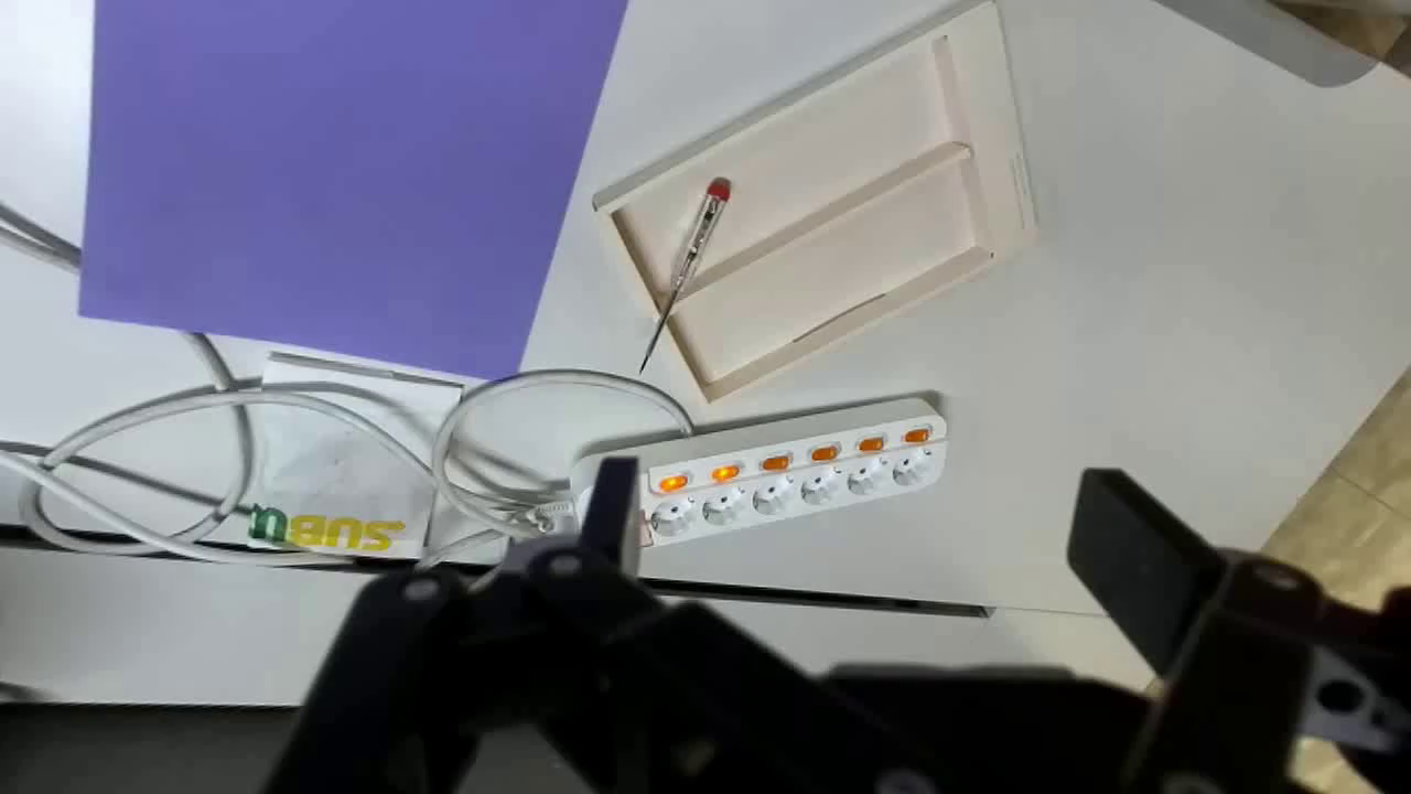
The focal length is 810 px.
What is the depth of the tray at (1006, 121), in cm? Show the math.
Real size: about 28.2 cm
Opposite edges: (653, 298), (1016, 113)
Apparent size = sqrt((1016 - 653)^2 + (298 - 113)^2) = 407 px
Distance from the camera = focal length * real size / apparent size = 810 * 28.2 / 407 = 56.1 cm
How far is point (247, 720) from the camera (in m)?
0.675
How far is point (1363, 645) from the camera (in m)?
0.111
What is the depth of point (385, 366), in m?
0.554
